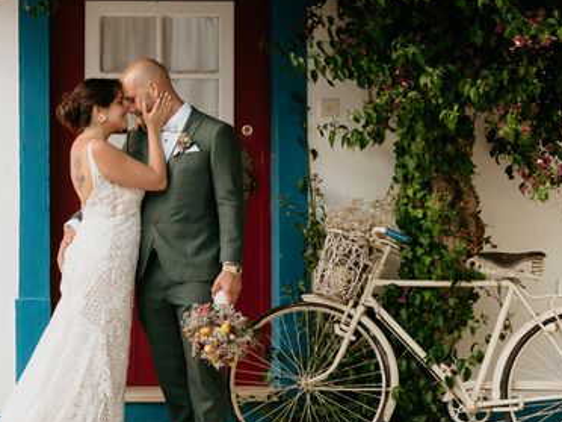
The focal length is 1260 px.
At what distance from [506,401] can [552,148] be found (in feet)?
4.09

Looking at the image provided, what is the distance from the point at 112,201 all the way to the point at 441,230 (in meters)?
1.66

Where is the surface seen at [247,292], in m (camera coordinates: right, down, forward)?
(-0.19, 0.45, 7.04)

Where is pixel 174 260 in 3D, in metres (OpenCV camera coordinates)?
(-0.50, 0.23, 5.87)

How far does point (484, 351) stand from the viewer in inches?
267

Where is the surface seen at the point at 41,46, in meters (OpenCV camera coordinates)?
(-1.26, -0.87, 6.60)

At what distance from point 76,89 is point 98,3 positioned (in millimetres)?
1074

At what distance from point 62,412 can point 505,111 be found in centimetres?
249

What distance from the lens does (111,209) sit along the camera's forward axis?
5.90 metres

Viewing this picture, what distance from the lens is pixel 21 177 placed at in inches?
262

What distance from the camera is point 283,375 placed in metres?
6.58

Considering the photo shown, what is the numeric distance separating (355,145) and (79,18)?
5.60ft

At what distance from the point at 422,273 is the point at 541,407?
106 centimetres

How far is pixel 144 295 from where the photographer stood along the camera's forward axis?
6.01 meters

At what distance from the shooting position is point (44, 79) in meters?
6.61

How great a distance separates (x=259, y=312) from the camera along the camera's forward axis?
705 cm

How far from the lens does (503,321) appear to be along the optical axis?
252 inches

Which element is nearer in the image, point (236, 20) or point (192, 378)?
point (192, 378)

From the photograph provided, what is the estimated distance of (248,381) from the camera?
270 inches
